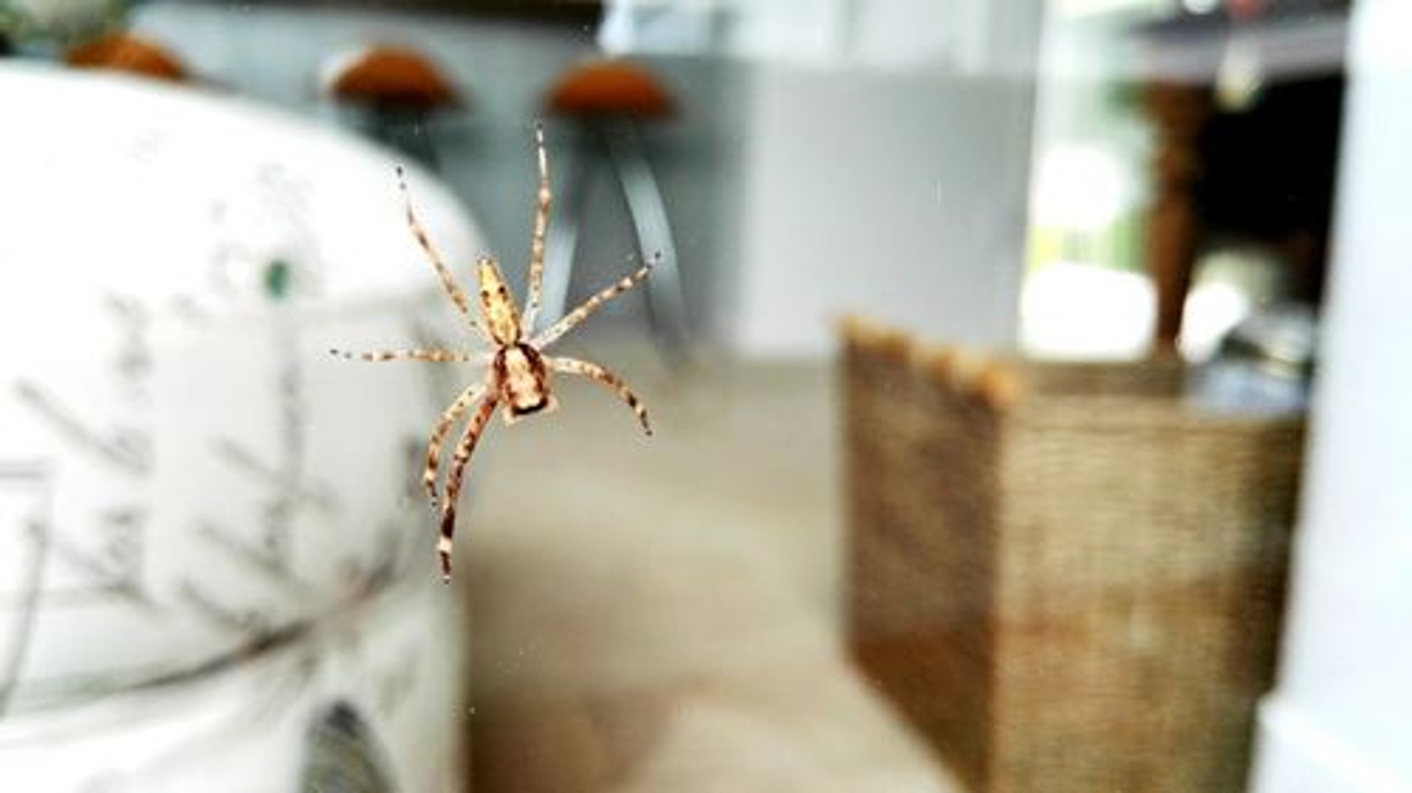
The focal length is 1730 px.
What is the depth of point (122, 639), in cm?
418.0
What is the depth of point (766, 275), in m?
5.426
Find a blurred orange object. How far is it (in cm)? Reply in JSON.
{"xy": [391, 80], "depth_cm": 479.2}
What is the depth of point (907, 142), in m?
5.072
